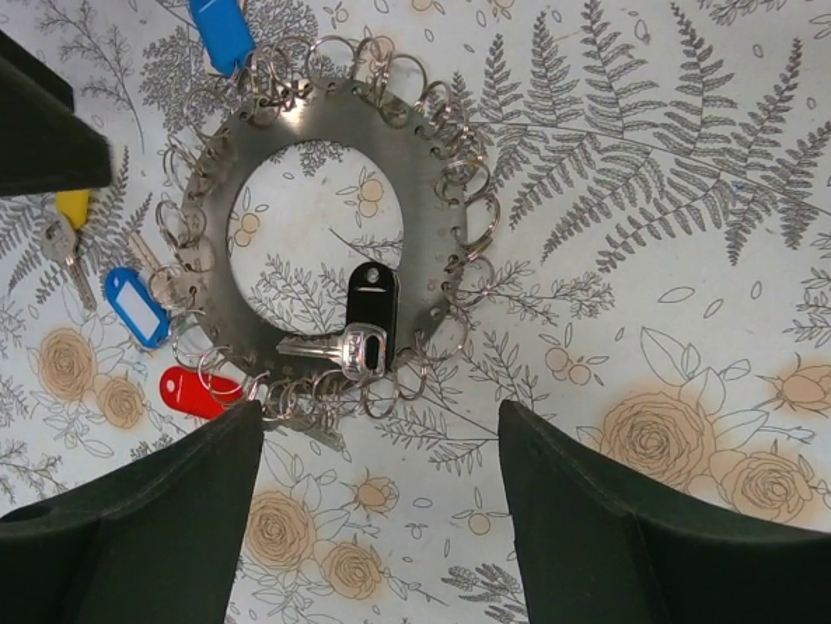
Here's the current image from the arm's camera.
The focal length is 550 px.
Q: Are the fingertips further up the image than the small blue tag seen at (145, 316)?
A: no
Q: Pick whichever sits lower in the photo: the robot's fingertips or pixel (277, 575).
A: pixel (277, 575)
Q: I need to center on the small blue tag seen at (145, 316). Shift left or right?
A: left
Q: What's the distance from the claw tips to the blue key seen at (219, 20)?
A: 207 mm
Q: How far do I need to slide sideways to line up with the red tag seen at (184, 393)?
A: left: 97 mm
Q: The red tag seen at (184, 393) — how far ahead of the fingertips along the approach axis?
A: 74 mm
